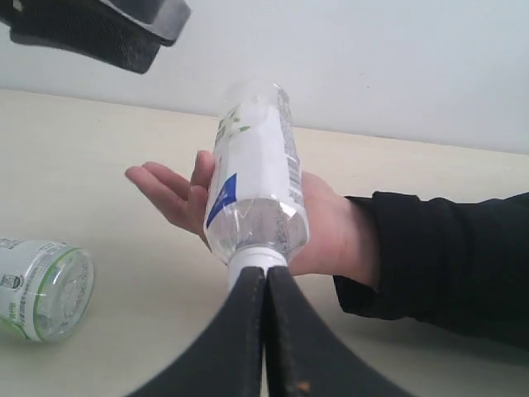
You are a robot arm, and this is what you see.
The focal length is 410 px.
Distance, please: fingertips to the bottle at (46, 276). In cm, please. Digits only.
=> 21.0
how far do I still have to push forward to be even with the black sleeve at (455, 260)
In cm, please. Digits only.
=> 12.5
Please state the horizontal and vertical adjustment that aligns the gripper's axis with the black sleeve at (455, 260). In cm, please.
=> 12.1 right, 6.4 down
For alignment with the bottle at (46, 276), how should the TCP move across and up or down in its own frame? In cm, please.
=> 14.2 left, 7.9 down
